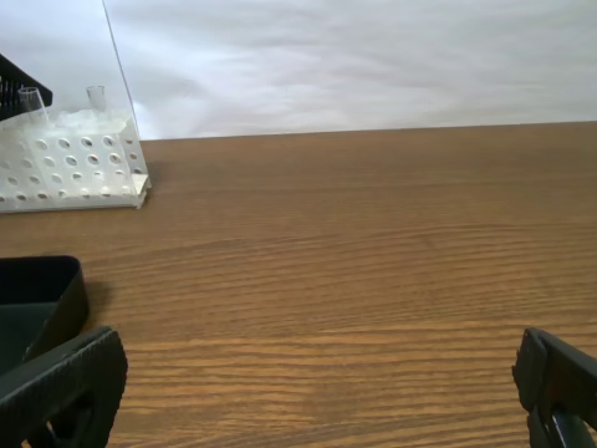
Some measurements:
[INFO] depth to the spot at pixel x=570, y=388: 0.075 m
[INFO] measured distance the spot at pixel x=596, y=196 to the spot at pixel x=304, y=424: 0.413 m
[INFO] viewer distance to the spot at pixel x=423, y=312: 0.314 m
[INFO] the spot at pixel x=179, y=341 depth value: 0.305 m
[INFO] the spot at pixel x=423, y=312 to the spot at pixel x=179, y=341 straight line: 0.187 m
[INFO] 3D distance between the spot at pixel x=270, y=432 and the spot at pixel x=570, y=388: 0.206 m
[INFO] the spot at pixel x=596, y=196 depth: 0.439 m
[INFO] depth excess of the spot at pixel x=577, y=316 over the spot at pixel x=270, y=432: 0.057 m
